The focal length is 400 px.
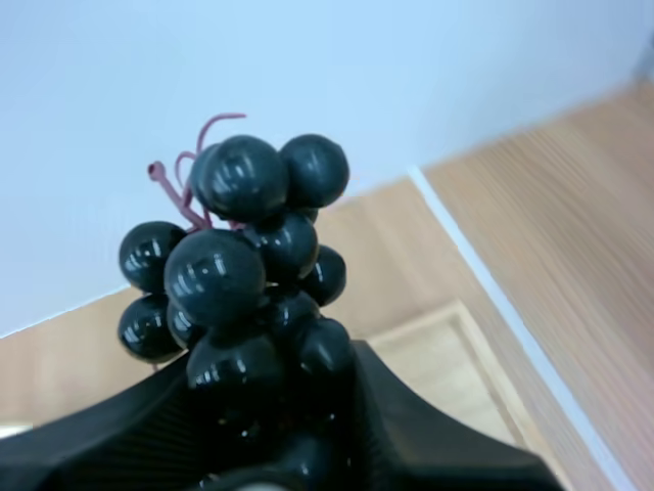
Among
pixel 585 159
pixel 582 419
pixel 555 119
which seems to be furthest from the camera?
pixel 555 119

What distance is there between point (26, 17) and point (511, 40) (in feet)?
1.063

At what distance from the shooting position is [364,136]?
1.129 feet

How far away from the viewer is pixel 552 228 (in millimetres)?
355

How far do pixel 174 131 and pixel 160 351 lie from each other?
0.685ft

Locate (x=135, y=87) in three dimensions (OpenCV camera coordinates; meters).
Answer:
(-0.119, -0.099, 0.242)

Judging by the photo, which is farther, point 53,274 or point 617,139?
point 617,139

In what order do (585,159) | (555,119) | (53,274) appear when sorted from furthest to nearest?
(555,119), (585,159), (53,274)

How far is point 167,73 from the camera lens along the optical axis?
0.242 m

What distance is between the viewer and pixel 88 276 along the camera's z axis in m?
0.365

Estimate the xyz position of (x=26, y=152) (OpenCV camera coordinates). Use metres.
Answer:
(-0.193, -0.061, 0.250)

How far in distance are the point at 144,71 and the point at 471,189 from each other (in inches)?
11.71

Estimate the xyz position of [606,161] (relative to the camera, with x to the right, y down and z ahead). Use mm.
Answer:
(266, -84, 379)

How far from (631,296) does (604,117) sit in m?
0.199

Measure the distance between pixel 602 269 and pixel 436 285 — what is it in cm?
13.6

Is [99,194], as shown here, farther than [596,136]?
No

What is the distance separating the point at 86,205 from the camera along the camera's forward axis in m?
0.300

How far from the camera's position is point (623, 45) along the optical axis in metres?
0.367

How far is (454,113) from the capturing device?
0.360m

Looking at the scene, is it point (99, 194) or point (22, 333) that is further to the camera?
point (22, 333)

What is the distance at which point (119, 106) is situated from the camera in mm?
248

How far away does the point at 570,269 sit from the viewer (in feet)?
1.096

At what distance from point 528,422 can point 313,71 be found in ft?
0.923
